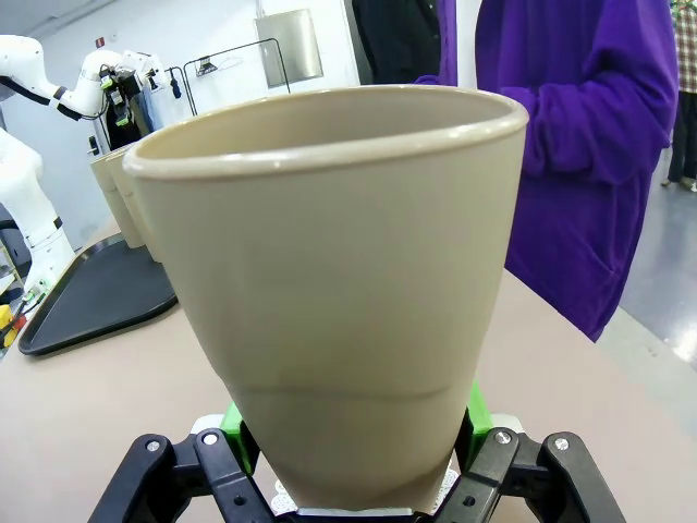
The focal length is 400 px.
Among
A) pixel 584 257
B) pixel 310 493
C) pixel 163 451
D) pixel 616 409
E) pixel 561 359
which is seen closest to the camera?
pixel 163 451

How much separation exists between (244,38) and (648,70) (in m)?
4.09

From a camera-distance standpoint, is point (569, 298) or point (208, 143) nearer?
point (208, 143)

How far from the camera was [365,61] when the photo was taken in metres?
3.94

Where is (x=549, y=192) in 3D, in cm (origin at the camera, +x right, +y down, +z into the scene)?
(24.1, -9.8, 44.2)

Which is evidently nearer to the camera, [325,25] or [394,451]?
[394,451]

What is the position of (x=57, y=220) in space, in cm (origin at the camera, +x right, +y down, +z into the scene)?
(-72.7, -12.5, 77.0)

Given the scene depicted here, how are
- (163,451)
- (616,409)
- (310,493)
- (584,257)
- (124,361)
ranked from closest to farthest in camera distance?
(163,451), (310,493), (616,409), (124,361), (584,257)

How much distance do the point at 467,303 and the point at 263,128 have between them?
3.08 inches

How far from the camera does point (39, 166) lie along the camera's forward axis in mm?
723

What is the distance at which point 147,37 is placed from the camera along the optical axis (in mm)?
3131

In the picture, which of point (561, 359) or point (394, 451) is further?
point (561, 359)

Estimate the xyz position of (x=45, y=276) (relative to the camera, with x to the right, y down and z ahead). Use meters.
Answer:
(-0.753, 0.011, 0.755)

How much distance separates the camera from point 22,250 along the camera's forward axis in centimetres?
359.0

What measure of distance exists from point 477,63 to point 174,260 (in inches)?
20.28

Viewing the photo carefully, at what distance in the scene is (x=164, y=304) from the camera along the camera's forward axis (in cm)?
37.4

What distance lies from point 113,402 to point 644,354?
1718 mm

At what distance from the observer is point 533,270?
49.9 cm

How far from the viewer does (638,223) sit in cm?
45.7

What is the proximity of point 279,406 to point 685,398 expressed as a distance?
1.62 m

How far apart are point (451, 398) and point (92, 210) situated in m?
4.63

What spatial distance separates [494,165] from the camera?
0.190 ft

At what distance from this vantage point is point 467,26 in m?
0.44
